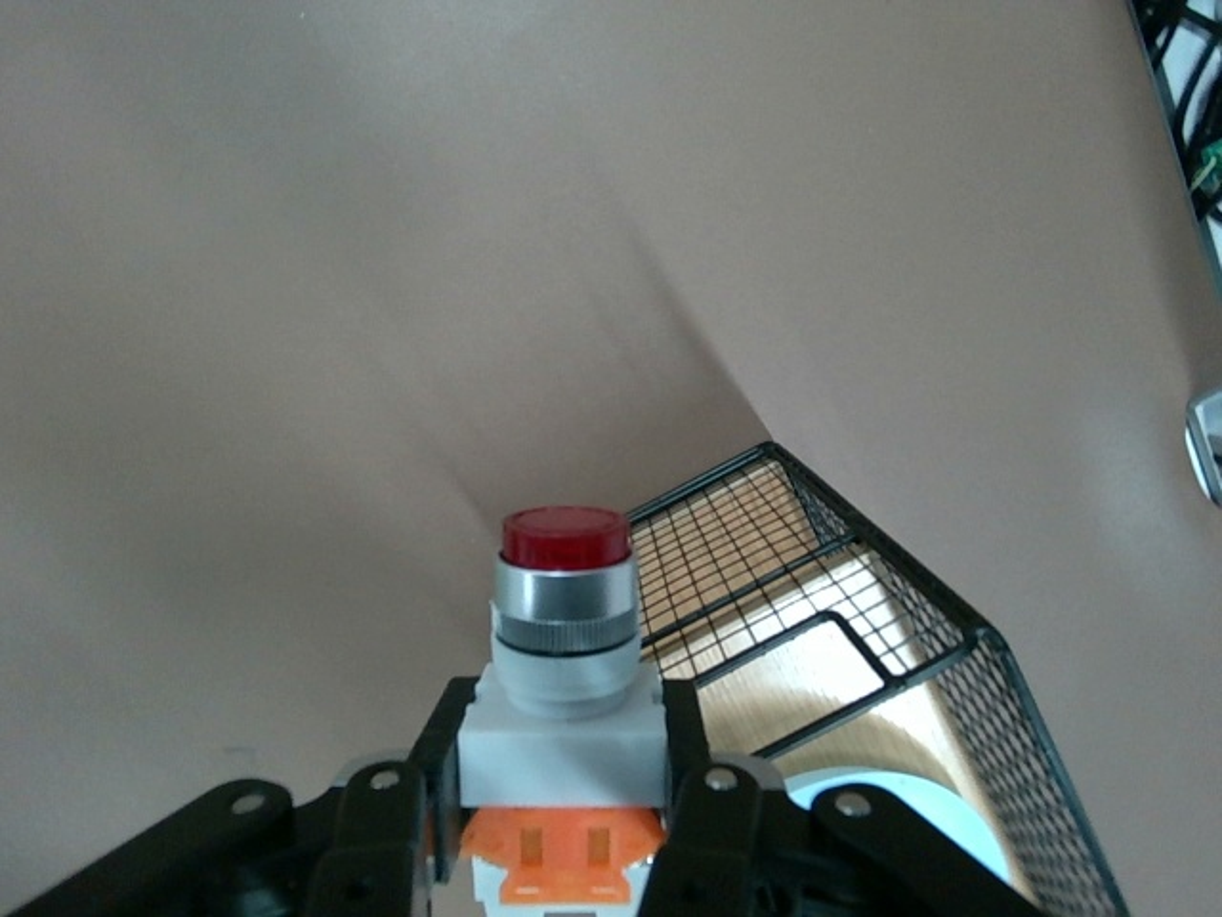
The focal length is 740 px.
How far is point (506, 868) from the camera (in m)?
0.132
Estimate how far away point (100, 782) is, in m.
0.485
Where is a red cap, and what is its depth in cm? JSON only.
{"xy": [548, 535], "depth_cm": 12.9}
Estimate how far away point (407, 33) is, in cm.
38.7
